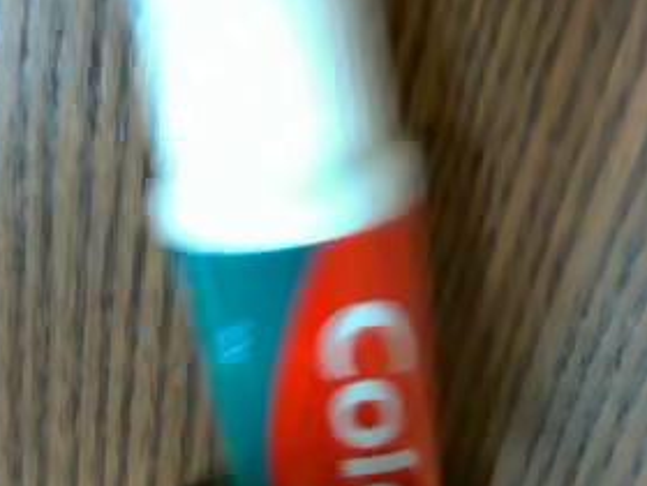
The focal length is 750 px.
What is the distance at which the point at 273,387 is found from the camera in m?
0.068

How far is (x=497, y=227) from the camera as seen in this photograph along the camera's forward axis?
80 millimetres

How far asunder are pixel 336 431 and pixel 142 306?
0.088ft

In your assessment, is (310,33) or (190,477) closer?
(310,33)

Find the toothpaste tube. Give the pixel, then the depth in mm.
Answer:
(289, 308), 66 mm

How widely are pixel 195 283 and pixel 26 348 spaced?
2.7 centimetres

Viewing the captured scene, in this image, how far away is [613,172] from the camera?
3.09 inches

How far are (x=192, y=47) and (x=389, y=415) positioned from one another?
3.7cm

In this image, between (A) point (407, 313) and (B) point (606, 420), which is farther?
(B) point (606, 420)

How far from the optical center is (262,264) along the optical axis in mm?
65

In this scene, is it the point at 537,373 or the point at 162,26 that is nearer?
the point at 162,26

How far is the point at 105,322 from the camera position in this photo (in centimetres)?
8.3

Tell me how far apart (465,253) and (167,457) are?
0.141 ft

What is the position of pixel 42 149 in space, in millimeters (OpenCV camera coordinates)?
(-28, -9, 75)

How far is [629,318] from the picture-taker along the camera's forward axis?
0.281 ft

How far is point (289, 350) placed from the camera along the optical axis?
67mm

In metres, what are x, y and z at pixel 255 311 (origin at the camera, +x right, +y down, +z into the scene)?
(-0.006, 0.006, 0.066)

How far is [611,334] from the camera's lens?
0.283ft
